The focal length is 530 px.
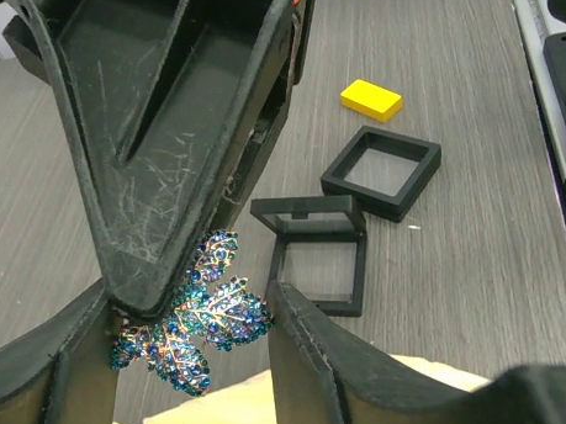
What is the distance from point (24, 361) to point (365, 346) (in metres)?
0.059

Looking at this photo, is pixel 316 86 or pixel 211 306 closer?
pixel 211 306

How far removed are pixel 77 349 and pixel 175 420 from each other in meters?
0.265

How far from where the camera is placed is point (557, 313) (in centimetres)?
35.3

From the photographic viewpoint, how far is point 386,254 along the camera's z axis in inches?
16.00

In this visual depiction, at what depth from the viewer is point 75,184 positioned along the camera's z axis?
1.773ft

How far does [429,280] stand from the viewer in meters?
0.385

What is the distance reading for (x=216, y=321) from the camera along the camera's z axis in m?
0.125

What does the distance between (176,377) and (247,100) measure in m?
0.065

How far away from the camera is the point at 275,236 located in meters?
0.440

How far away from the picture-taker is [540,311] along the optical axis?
357mm

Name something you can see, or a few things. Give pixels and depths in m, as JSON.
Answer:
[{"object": "brooch", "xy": [195, 313], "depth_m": 0.125}]

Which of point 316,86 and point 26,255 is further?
point 316,86

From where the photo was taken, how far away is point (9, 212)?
53.6cm

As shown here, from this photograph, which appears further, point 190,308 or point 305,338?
point 190,308

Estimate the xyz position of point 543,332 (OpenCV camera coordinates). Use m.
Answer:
(0.156, 0.074, 0.348)

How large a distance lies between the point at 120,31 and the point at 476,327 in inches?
12.08

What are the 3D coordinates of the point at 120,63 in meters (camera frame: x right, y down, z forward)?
(-0.038, -0.034, 0.120)
